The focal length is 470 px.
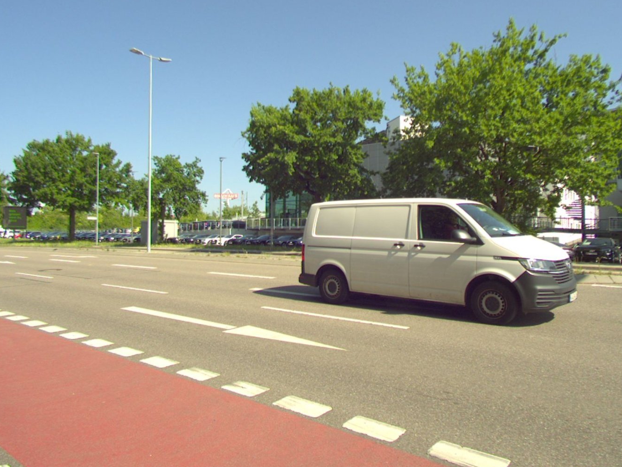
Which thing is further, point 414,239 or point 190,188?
point 190,188

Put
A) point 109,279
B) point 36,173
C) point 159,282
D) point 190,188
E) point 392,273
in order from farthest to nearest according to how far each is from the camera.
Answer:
point 36,173 → point 190,188 → point 109,279 → point 159,282 → point 392,273

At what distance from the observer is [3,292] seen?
11.4 m

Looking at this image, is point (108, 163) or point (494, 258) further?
point (108, 163)

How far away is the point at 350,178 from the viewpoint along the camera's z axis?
32769mm

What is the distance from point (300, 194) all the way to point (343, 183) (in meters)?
3.76

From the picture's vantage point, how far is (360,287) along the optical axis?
27.1ft

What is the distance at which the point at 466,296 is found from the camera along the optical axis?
701cm

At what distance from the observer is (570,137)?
2278 centimetres

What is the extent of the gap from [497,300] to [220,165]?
39641 mm

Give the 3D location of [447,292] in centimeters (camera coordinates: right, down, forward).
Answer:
(215, 90, 730)

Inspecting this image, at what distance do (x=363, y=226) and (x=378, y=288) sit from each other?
1.09 metres

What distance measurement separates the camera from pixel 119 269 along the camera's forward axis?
1772 cm

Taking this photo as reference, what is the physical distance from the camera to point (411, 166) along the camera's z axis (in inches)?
1118

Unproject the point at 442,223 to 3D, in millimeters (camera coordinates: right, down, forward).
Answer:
(2166, -155, 7622)

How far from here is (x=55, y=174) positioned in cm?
5442

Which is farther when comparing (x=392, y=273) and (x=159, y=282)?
(x=159, y=282)

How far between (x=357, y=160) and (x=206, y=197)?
69.0 ft

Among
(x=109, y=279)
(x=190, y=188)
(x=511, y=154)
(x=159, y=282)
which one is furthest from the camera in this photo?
(x=190, y=188)

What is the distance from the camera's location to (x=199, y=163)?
4709 centimetres

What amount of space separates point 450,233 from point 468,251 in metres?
0.48

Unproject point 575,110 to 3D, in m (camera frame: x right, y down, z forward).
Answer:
(13.33, -6.02, 23.15)

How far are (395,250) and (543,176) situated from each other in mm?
19394
